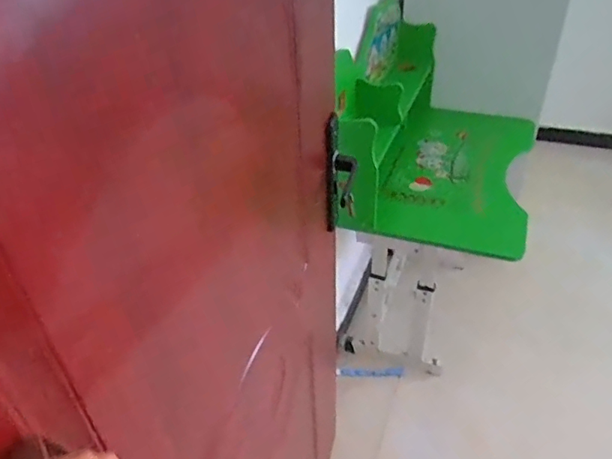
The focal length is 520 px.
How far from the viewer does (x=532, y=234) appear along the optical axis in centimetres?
186.7

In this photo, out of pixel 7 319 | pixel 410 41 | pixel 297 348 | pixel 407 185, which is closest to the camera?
pixel 7 319

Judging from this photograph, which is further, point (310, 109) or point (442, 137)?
point (442, 137)

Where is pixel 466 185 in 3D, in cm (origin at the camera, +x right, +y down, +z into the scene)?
(48.8, -13.4, 157.1)

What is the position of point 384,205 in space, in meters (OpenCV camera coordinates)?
(0.242, -0.073, 1.594)

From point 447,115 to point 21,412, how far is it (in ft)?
5.31

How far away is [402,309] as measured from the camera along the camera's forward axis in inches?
67.43

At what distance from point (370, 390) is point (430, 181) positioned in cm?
76.6

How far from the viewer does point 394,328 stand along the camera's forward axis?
176.2 cm

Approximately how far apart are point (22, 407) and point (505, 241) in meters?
1.32

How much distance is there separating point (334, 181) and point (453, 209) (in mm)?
701

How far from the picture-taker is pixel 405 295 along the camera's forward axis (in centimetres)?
167.8

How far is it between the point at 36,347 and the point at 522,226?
142.1 cm

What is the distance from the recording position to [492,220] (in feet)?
4.90

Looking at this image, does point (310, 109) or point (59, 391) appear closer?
point (59, 391)

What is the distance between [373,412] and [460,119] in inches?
41.66

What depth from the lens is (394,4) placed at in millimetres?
1686

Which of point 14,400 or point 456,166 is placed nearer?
point 14,400

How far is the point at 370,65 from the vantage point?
1.56m

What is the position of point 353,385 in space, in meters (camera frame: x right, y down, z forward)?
(0.167, 0.550, 1.812)

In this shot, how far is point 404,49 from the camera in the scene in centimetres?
183.4

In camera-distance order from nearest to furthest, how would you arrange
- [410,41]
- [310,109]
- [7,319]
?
[7,319]
[310,109]
[410,41]

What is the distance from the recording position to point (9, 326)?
28.2 cm
